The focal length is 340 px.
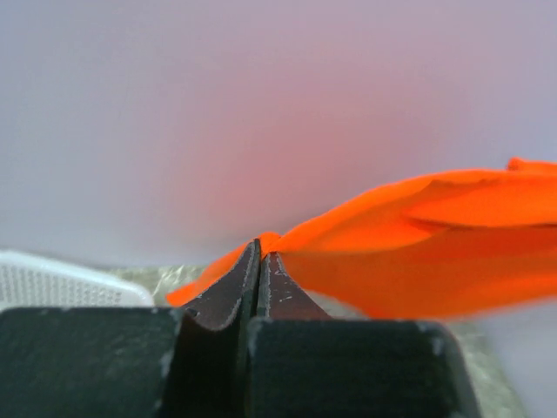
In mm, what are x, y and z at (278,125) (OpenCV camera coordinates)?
(1, -102, 407)

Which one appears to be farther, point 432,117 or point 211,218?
point 211,218

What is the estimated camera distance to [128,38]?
0.939 ft

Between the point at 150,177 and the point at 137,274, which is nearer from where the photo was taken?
the point at 150,177

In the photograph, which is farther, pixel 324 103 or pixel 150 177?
pixel 150 177

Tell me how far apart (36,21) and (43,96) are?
0.070m

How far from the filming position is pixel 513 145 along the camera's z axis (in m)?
0.564

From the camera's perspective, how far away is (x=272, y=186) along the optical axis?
0.503m

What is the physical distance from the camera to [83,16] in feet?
0.870

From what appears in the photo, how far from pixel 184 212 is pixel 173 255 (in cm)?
13.0

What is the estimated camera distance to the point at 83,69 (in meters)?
0.298

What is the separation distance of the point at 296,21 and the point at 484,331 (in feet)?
2.607

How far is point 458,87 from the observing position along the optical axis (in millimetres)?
423

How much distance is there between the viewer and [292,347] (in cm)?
3.2

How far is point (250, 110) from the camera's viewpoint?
1.240 feet

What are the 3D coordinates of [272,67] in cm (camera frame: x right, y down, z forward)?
(-0.4, -14.4, 34.1)

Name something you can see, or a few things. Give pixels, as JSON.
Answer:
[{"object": "cloth", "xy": [418, 235]}]

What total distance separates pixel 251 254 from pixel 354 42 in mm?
294
